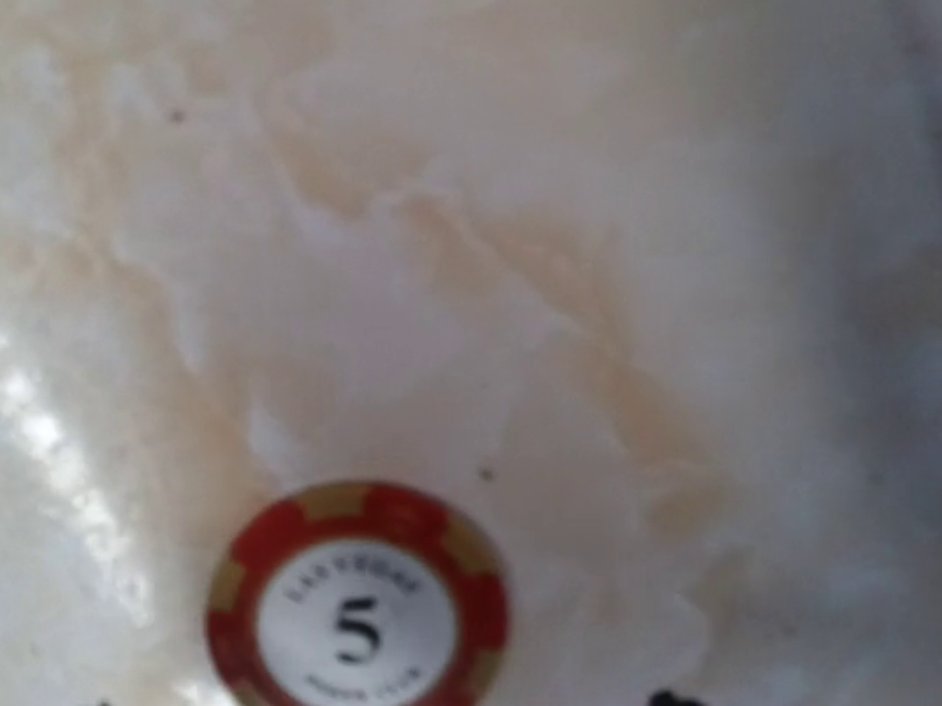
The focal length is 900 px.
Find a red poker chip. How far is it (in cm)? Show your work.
Pixel: (357, 596)
Edge pixels: (210, 594), (505, 594)
Span in the image = 505 - 210 = 295 px
Real span ≈ 3.9 cm
Distance from the camera = focal length × real span / span in the image = 900 × 3.9 / 295 = 11.9 cm
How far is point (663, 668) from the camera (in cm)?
11.7
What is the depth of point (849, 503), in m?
0.12
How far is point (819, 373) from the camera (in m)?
0.11
